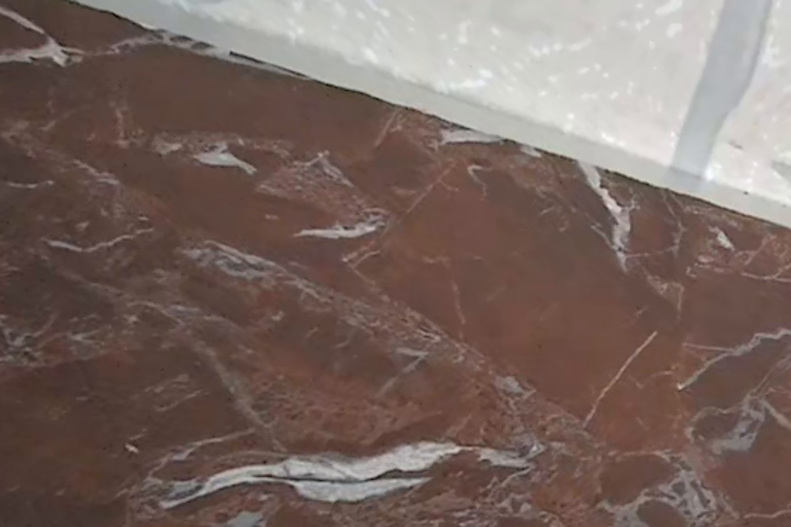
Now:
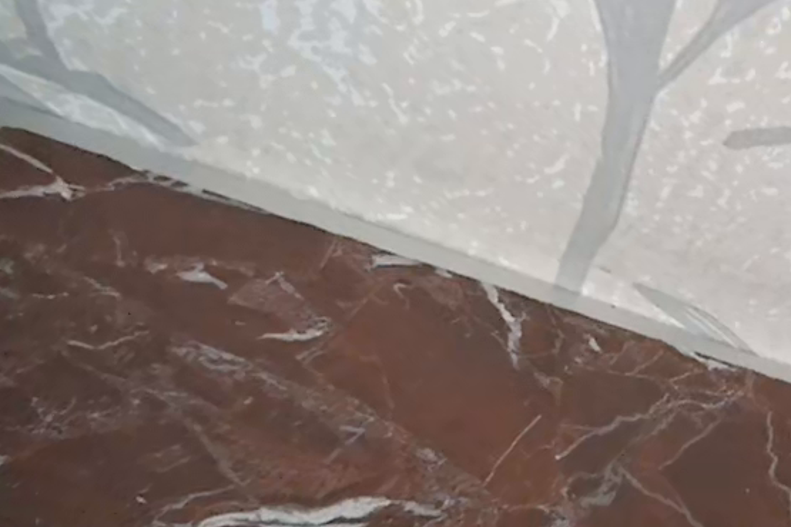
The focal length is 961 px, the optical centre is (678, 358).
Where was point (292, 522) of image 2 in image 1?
[331, 476]
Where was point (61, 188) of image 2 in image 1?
[54, 52]
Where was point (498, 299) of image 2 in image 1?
[600, 184]
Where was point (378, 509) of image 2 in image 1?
[444, 458]
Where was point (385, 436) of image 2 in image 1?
[454, 361]
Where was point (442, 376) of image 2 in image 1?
[529, 282]
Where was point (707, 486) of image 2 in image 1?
out of view
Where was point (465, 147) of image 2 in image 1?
out of view
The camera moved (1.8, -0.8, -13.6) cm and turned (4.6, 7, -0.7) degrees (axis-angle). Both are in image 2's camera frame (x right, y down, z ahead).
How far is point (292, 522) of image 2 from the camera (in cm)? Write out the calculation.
In image 1: (331, 476)
Lens distortion: small, but non-square pixels can throw off triangulation
Estimated depth ≈ 45.6 cm
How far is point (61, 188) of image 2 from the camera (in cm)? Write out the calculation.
In image 1: (54, 52)
Lens distortion: small, but non-square pixels can throw off triangulation
Estimated depth ≈ 52.4 cm
